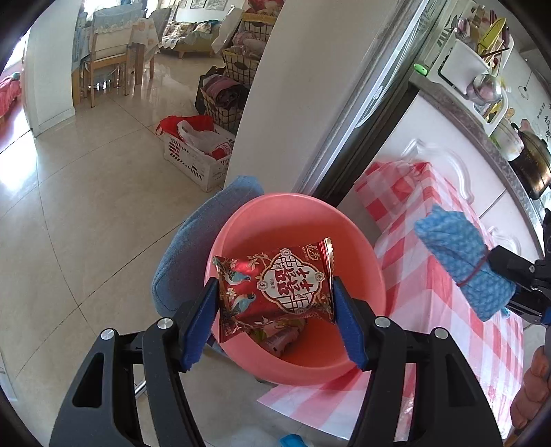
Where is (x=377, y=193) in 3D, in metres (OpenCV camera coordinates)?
(0.300, -0.101, 0.578)

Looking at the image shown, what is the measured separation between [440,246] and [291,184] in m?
0.328

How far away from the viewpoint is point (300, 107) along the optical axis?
33.7 centimetres

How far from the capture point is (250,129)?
1.479 ft

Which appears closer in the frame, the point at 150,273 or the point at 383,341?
the point at 383,341

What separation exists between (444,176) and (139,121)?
5.441ft

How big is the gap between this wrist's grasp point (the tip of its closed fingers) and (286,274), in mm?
22

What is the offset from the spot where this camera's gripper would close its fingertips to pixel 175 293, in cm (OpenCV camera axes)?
(-11.2, 3.9, 7.8)

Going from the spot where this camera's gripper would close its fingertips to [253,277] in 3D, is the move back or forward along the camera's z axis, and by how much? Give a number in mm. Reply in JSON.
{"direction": "back", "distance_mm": 19}

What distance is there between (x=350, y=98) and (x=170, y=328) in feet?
1.103

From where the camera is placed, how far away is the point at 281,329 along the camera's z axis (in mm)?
315

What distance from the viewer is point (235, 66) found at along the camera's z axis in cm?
88.1

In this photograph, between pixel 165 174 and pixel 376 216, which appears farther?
pixel 165 174

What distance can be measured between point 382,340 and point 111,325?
738mm

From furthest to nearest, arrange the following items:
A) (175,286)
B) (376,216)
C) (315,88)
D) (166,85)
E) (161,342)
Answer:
(166,85), (376,216), (315,88), (175,286), (161,342)

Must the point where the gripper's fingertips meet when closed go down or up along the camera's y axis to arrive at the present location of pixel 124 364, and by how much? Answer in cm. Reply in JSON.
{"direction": "down", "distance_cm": 1.9}

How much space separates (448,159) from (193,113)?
1.553 metres

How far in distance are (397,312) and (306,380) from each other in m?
0.131

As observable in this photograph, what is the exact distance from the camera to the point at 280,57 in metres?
0.316

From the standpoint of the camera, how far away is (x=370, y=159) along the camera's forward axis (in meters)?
0.662

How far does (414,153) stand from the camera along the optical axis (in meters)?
0.492

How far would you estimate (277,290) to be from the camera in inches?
4.19

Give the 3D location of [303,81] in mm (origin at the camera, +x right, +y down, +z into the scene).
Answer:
(47, -259, 309)

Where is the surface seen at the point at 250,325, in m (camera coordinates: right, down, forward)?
(-0.014, 0.051, 0.102)

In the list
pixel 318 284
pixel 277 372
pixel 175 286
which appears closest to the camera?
pixel 318 284

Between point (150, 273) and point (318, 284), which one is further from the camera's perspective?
point (150, 273)

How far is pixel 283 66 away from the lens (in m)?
0.321
